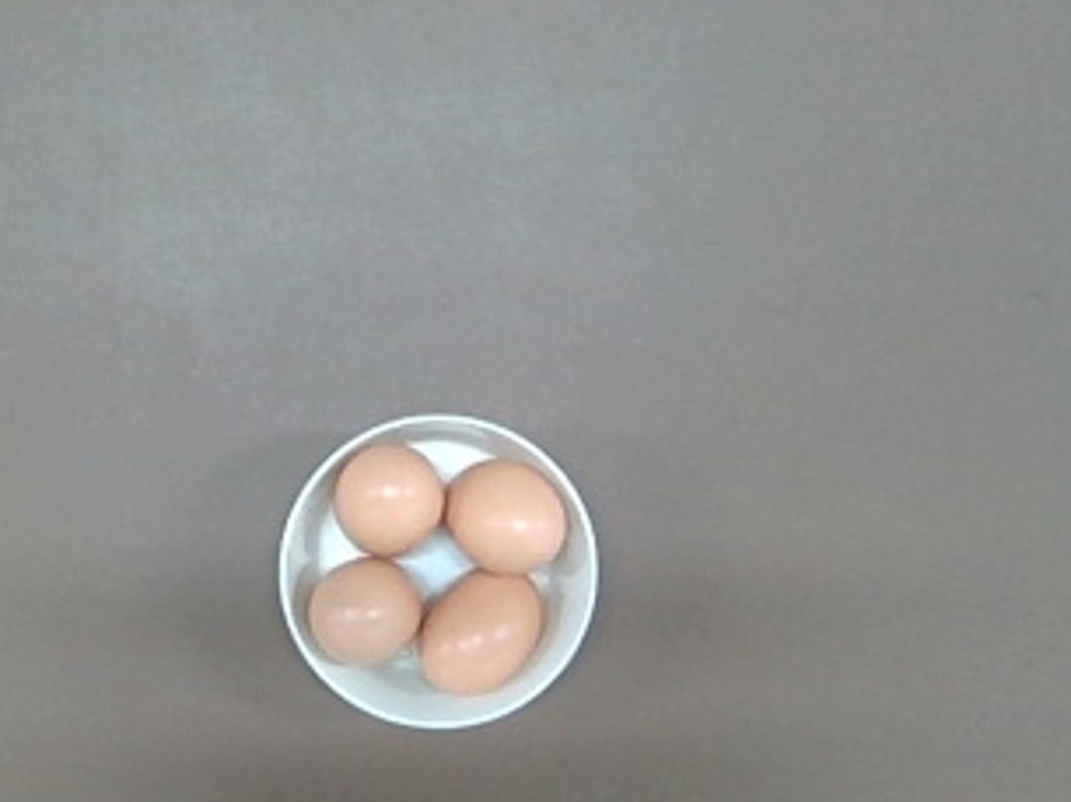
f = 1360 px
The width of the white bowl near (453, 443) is 12.0 centimetres.
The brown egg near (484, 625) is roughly 4.5 centimetres across.
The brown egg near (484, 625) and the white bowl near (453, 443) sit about 7.6 centimetres from each other.
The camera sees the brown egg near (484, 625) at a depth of 51.0 centimetres.
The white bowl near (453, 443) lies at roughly 53.7 centimetres from the camera.
